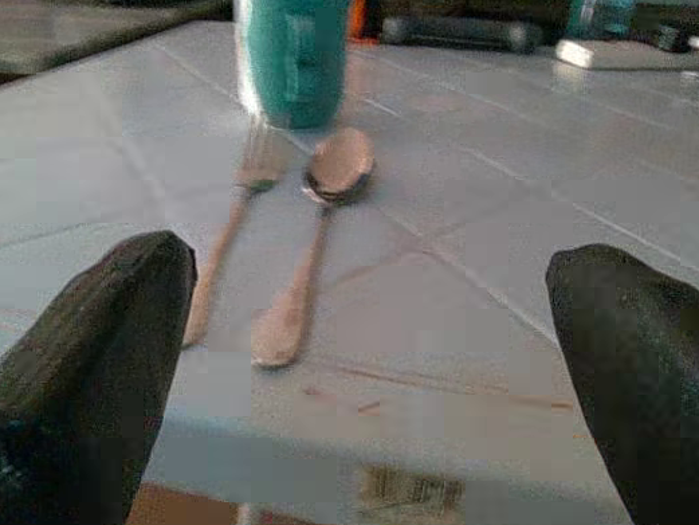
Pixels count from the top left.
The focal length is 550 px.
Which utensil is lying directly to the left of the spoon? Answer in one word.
Fork
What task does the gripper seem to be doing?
Reaching toward cutlery on a table
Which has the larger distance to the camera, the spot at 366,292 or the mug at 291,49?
mug at 291,49
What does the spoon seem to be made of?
The spoon seems to be made of shiny metal.
